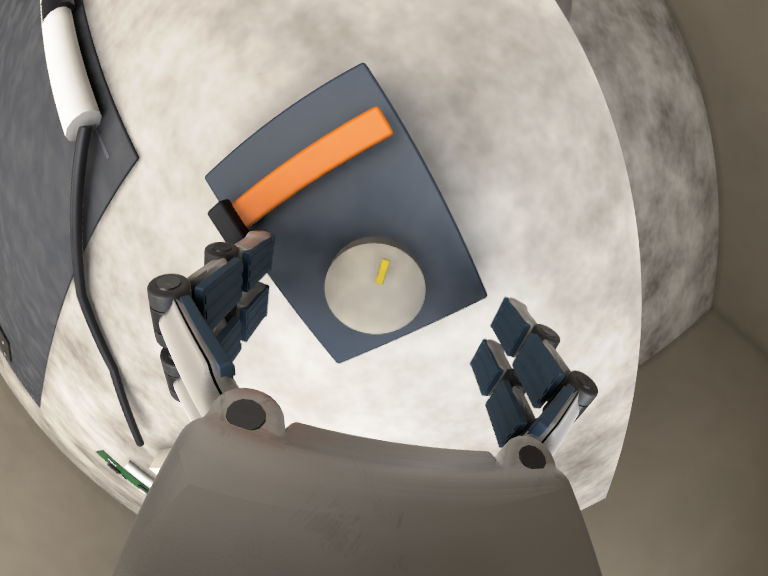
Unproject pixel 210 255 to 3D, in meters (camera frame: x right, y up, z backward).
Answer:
(-0.066, 0.012, -0.096)

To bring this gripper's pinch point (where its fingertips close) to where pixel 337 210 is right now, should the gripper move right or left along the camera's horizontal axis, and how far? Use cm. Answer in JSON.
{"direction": "left", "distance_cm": 2.4}

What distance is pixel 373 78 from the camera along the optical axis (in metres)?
0.12

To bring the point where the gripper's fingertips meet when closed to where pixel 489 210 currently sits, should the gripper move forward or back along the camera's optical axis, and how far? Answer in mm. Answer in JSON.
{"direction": "forward", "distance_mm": 40}

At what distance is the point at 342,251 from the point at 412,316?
51 mm

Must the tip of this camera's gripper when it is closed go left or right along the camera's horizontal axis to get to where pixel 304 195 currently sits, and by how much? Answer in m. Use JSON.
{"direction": "left", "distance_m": 0.041}

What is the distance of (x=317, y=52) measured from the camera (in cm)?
14.2

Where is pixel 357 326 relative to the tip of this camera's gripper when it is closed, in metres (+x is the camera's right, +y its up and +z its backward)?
(-0.014, -0.012, -0.008)

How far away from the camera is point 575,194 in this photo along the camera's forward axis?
0.18 meters

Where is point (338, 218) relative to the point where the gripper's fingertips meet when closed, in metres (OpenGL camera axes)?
(-0.023, 0.046, 0.000)

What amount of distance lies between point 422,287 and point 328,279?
4.9cm

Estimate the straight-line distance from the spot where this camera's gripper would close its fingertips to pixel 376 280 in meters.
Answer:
0.02

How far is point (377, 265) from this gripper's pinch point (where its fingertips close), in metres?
0.02

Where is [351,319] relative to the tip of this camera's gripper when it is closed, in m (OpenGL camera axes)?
(-0.017, -0.007, -0.005)

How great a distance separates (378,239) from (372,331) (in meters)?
0.05

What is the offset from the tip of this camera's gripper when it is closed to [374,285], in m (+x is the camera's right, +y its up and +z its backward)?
(-0.004, 0.011, 0.007)

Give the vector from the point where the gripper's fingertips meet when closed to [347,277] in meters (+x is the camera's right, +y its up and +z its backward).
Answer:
(-0.017, 0.015, 0.006)

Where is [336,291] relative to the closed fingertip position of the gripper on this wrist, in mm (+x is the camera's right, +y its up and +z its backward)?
(-24, 8, 2)

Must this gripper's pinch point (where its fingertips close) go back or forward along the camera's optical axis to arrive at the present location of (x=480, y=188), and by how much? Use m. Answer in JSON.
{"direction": "forward", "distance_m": 0.033}

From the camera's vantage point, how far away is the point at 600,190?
0.574 feet
